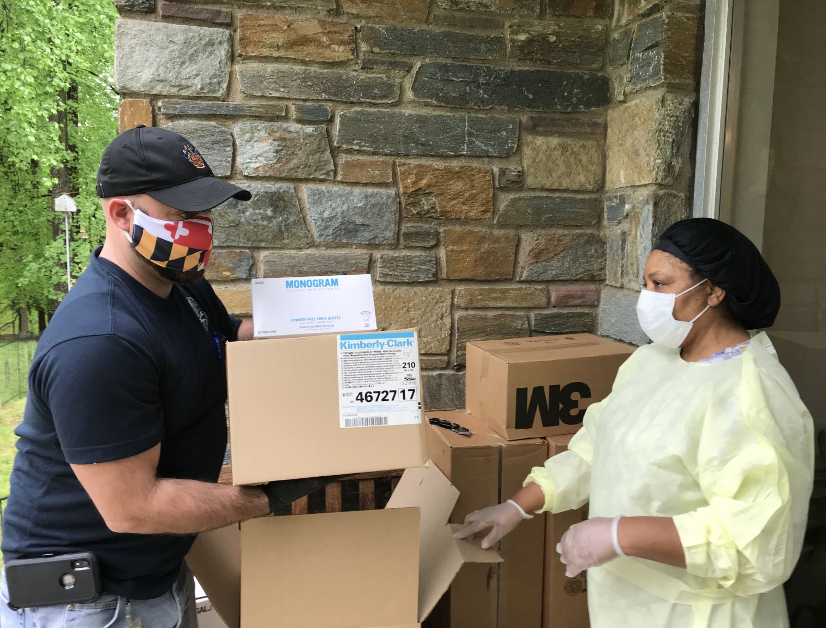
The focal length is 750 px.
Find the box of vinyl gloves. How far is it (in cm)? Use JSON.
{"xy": [324, 405], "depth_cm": 122.3}
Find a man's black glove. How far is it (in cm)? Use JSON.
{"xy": [294, 489], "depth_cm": 124.6}
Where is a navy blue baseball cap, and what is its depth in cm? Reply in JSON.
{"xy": [163, 170], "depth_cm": 126.7}
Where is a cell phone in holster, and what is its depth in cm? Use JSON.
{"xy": [53, 580], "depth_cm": 122.2}
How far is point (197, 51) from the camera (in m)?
1.948
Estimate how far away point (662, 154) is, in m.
1.973
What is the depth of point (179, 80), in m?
1.948
